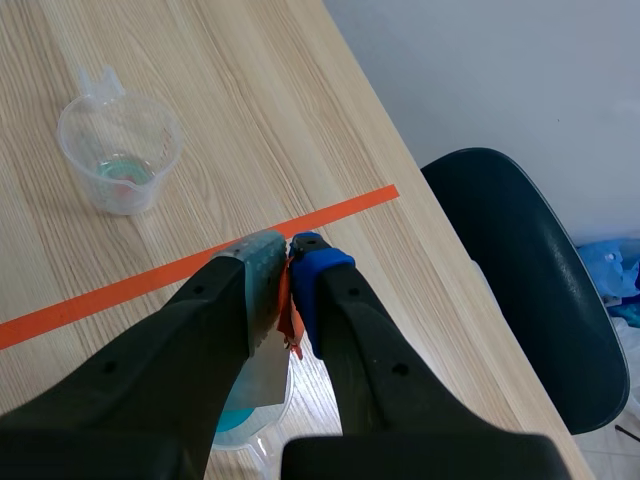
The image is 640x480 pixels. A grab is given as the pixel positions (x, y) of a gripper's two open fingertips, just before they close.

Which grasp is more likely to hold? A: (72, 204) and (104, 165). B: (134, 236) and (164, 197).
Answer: A

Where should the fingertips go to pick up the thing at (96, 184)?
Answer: [[48, 144], [90, 147]]

